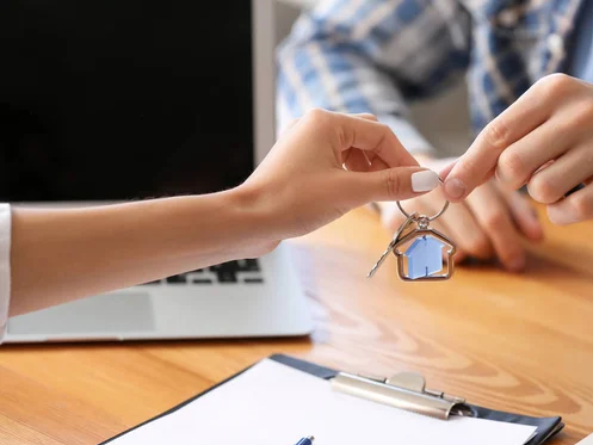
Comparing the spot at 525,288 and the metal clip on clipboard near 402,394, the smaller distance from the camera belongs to the metal clip on clipboard near 402,394.
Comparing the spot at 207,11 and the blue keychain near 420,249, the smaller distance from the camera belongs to the blue keychain near 420,249.
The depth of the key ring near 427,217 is 36.3 in.
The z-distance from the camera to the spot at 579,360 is 37.2 in.
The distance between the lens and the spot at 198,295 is 39.7 in.
